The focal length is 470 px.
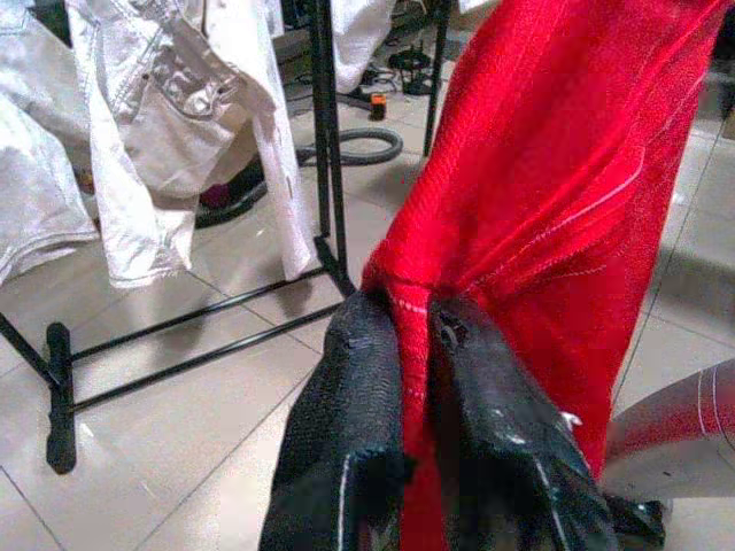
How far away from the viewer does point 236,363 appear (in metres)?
1.019

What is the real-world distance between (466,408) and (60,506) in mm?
1013

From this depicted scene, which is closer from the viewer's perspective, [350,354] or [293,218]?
[350,354]

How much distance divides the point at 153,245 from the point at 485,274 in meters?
0.672

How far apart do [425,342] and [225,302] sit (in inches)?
43.80

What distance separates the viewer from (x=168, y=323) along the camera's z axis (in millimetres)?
1078

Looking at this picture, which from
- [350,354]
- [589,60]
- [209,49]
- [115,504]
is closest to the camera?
[350,354]

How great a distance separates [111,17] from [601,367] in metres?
0.683

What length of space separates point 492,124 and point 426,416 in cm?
5.2

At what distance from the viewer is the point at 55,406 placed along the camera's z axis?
91.6cm

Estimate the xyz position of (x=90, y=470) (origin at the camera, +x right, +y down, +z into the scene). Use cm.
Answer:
(-51.5, 35.4, 86.1)

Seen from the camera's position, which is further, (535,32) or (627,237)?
(627,237)

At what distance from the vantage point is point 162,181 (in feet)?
2.384

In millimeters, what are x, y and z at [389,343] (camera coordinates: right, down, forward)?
(3, 10, 70)

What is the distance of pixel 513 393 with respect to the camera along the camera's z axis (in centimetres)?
6.3

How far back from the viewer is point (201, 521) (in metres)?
0.793

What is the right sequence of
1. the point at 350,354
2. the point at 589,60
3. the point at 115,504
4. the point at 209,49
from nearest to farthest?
1. the point at 350,354
2. the point at 589,60
3. the point at 209,49
4. the point at 115,504

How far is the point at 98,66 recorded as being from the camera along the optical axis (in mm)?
580

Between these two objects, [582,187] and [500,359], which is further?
[582,187]

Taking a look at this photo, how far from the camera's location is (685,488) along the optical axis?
420 millimetres

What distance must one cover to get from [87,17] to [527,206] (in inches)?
25.88

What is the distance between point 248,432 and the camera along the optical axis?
90.3 cm

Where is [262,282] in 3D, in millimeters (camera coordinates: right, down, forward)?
(-275, 14, 1198)
